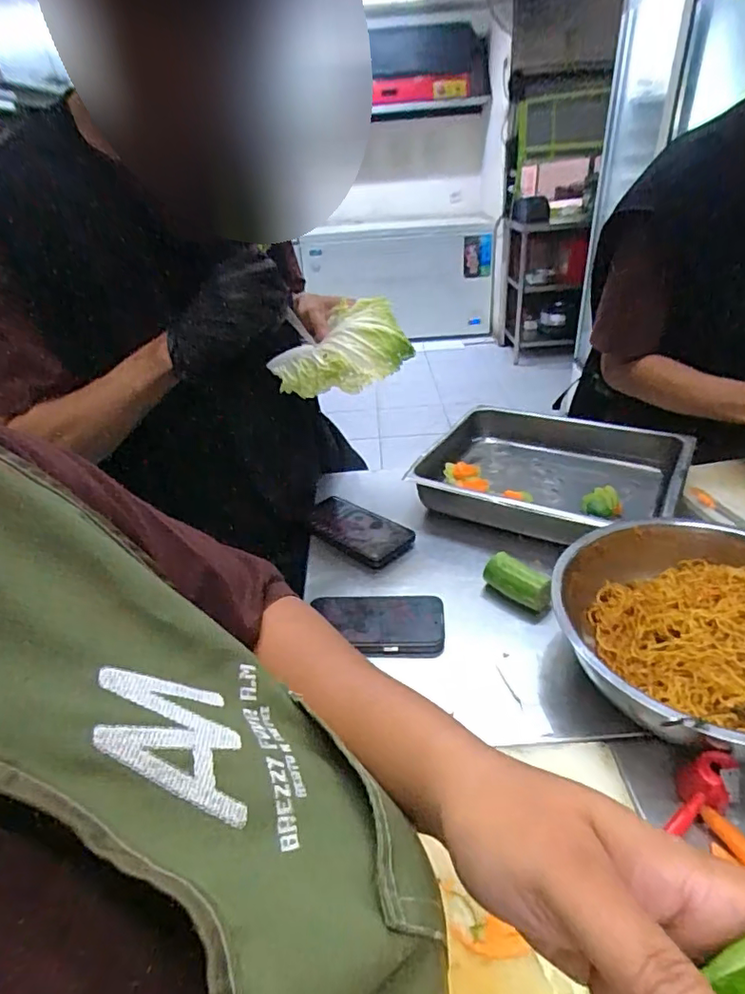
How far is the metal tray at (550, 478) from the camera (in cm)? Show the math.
Endpoints: (417, 460), (679, 500)
True size ≈ 37.9 cm
Size in pixels = √((679 - 417)² + (500 - 460)²) = 265 px
Focal length ≈ 550 px
Depth = focal length × true size / size in pixels = 550 × 37.9 / 265 = 78.7 cm
